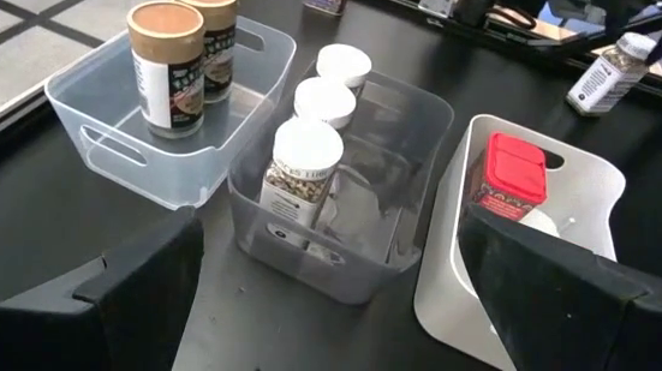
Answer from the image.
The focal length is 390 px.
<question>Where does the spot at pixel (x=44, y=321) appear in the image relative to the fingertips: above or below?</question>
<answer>below</answer>
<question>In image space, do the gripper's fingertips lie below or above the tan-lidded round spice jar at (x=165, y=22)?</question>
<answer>below</answer>
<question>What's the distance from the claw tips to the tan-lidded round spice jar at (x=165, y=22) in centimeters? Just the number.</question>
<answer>27.0</answer>
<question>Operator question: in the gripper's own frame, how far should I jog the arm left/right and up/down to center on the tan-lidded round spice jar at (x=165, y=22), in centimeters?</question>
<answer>left by 11.7, then up by 5.2</answer>
